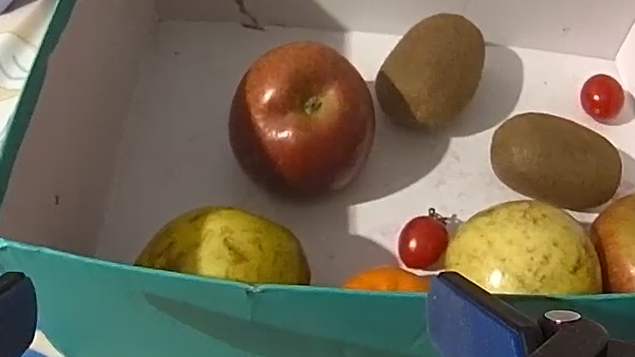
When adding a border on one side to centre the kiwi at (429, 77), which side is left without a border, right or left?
Left.
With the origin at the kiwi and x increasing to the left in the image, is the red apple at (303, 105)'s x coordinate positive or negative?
Positive.
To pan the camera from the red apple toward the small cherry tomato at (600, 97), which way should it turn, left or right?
Right.
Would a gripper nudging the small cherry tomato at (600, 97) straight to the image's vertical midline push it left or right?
Left.
